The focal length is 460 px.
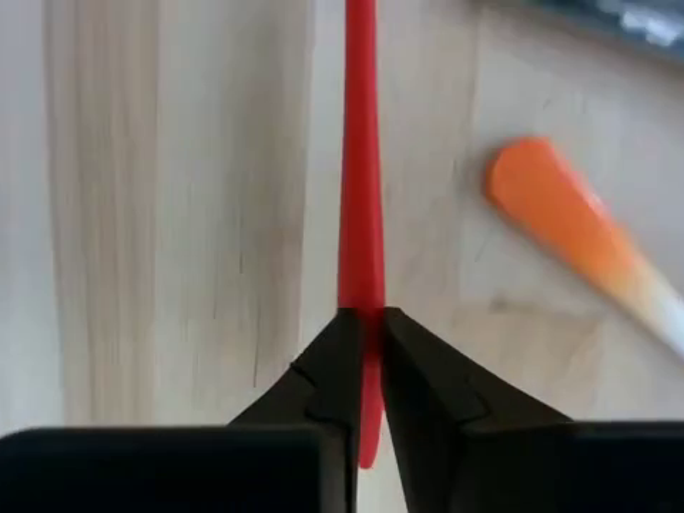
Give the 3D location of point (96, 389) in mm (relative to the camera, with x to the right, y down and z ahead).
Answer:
(-76, 41, 141)

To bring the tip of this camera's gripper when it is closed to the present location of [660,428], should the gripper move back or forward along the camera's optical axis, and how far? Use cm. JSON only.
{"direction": "back", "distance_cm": 7.3}

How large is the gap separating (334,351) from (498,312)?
73 millimetres

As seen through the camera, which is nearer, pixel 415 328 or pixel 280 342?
pixel 415 328

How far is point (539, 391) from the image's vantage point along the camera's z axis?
0.453ft

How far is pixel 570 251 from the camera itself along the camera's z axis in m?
0.13

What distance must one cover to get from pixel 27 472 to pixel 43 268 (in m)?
0.12

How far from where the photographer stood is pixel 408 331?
0.09 m

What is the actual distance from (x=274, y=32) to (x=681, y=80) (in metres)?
0.11

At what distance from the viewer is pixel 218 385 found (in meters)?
0.14

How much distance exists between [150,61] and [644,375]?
17.0 cm

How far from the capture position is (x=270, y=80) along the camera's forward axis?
130 millimetres

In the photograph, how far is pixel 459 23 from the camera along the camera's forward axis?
12.8 cm

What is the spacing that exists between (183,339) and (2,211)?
66 mm

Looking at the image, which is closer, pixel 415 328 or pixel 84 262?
pixel 415 328

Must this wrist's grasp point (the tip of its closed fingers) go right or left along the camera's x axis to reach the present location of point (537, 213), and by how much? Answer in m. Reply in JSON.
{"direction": "right", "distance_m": 0.046}

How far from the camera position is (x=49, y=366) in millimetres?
140

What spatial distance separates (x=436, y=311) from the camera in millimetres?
136

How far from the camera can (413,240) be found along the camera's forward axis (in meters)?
0.13

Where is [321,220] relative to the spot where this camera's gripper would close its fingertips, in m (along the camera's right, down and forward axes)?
(-0.015, -0.029, 0.025)

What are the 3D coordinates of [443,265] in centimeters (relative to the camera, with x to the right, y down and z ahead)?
(2.9, 0.3, 13.5)

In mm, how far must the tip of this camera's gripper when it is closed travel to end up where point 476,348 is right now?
43

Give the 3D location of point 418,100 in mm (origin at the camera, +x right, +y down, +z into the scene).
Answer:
(21, -44, 130)

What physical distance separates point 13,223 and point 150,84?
0.193 ft
